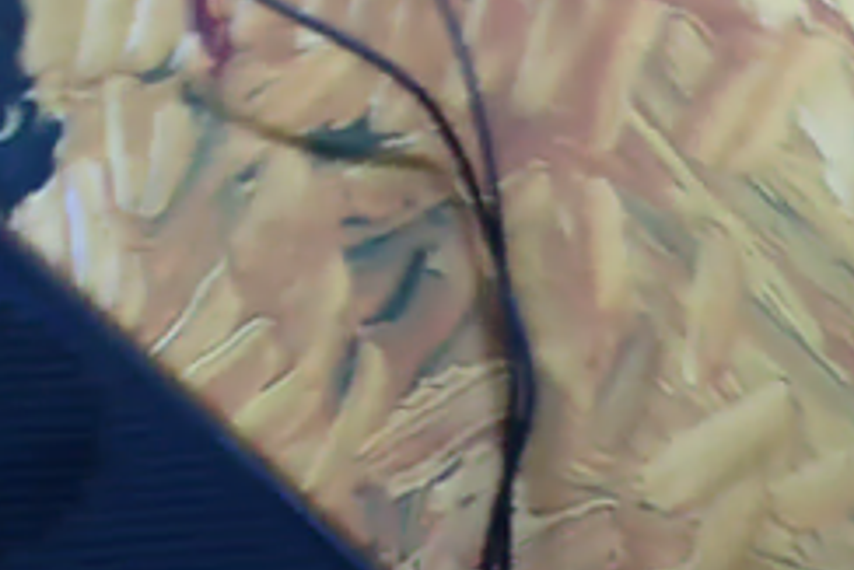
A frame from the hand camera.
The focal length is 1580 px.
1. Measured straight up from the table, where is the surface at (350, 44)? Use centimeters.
~0.0 cm
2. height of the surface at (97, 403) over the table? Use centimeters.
~5.8 cm
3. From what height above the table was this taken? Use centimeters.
~32.6 cm
